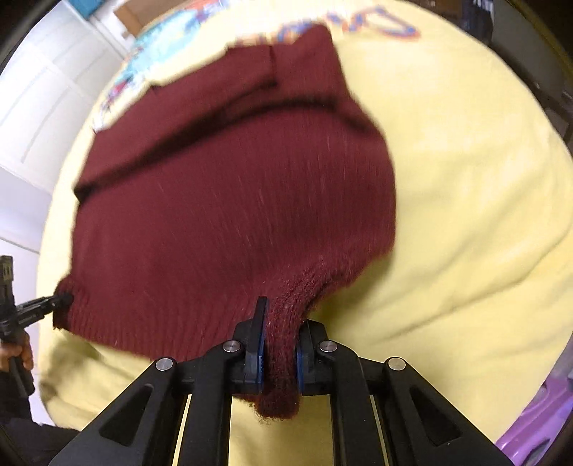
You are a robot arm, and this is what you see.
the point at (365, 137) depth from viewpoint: 163 mm
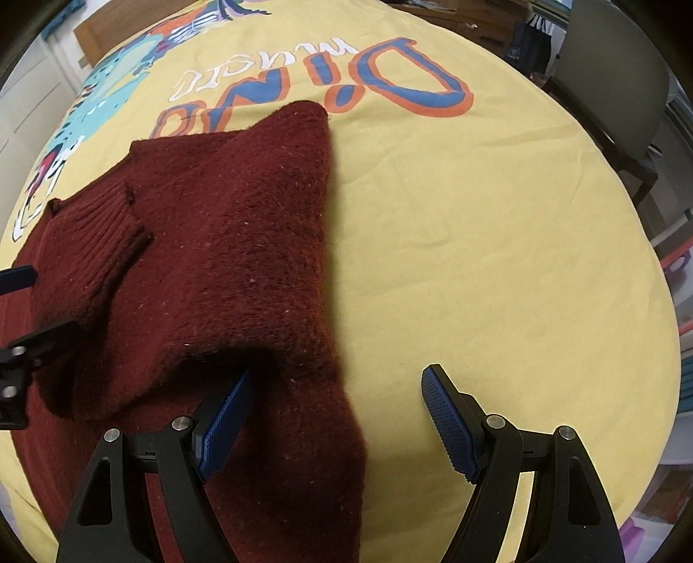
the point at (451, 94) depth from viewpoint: 192 mm
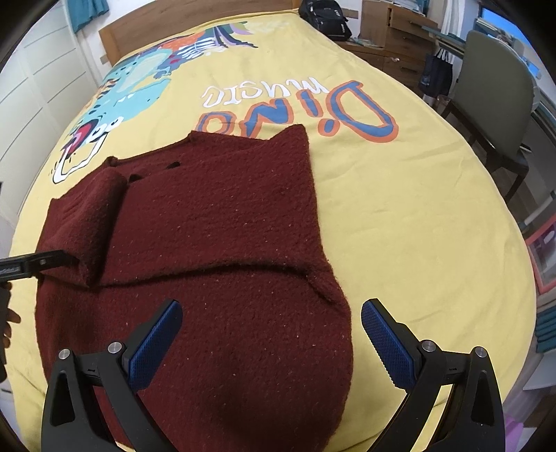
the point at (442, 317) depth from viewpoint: 163 mm
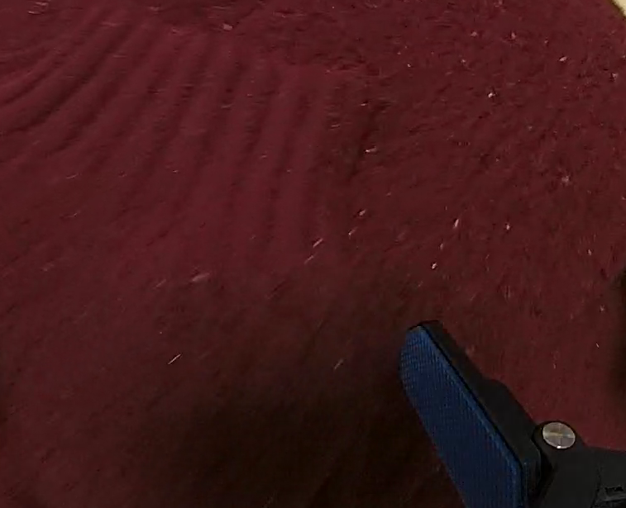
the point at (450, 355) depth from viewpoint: 106 mm
